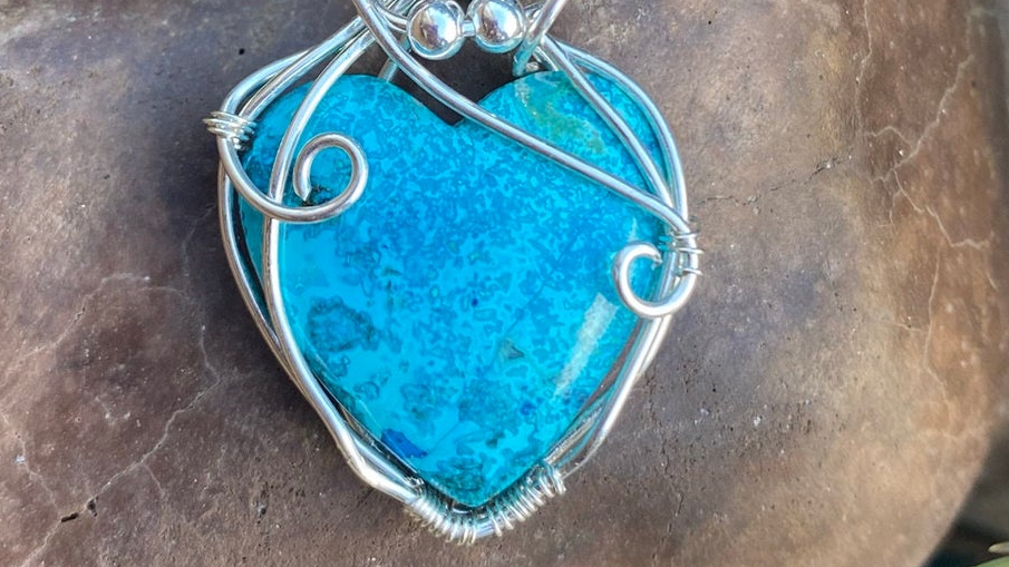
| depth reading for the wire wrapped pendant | 6.1 inches |
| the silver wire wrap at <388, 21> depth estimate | 6.3 inches |
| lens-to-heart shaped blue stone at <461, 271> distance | 6.1 inches |
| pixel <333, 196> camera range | 6.1 inches |
